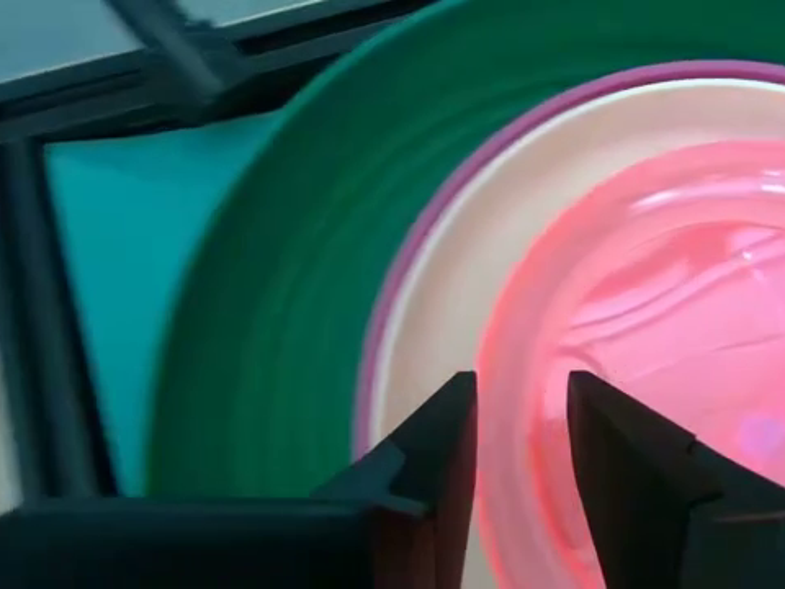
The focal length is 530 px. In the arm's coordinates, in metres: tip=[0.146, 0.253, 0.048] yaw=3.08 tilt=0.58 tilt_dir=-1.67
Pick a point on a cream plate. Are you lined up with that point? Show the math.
Cream plate: at (448, 277)
Where the gripper would land: (505, 399)
Offset right in the image ≈ -0.015 m
Offset up in the image ≈ 0.032 m
Image right, in the arm's axes = (cos(yaw), sin(yaw)) = (cos(3.08), sin(3.08)) = (-0.998, 0.062)
Image up, in the arm's axes = (-sin(yaw), cos(yaw)) = (-0.062, -0.998)
Move = offset right * image right + offset up * image up = -0.015 * (-0.998, 0.062) + 0.032 * (-0.062, -0.998) = (0.013, -0.033) m
Target = tip + move = (0.146, 0.253) + (0.013, -0.033) = (0.159, 0.220) m
Length of the move = sqrt(0.013^2 + (-0.033)^2) = 0.035 m
Lined up (within 0.02 m)? 0.035 >= 0.02, so no
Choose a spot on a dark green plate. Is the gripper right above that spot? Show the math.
Dark green plate: at (272, 277)
Where the gripper would land: (505, 399)
Offset right in the image ≈ -0.066 m
Offset up in the image ≈ 0.035 m
Image right, in the arm's axes = (cos(yaw), sin(yaw)) = (cos(3.08), sin(3.08)) = (-0.998, 0.062)
Image up, in the arm's axes = (-sin(yaw), cos(yaw)) = (-0.062, -0.998)
Move = offset right * image right + offset up * image up = -0.066 * (-0.998, 0.062) + 0.035 * (-0.062, -0.998) = (0.064, -0.039) m
Target = tip + move = (0.146, 0.253) + (0.064, -0.039) = (0.210, 0.214) m
Length of the move = sqrt(0.064^2 + (-0.039)^2) = 0.075 m
Lined up (within 0.02 m)? 0.075 >= 0.02, so no
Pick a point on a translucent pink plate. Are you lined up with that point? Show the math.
Translucent pink plate: at (761, 360)
Where the gripper would land: (505, 399)
Offset right in the image ≈ 0.071 m
Offset up in the image ≈ 0.010 m
Image right, in the arm's axes = (cos(yaw), sin(yaw)) = (cos(3.08), sin(3.08)) = (-0.998, 0.062)
Image up, in the arm's axes = (-sin(yaw), cos(yaw)) = (-0.062, -0.998)
Move = offset right * image right + offset up * image up = 0.071 * (-0.998, 0.062) + 0.010 * (-0.062, -0.998) = (-0.071, -0.006) m
Target = tip + move = (0.146, 0.253) + (-0.071, -0.006) = (0.075, 0.247) m
Length of the move = sqrt((-0.071)^2 + (-0.006)^2) = 0.071 m
Lined up (within 0.02 m)? 0.071 >= 0.02, so no
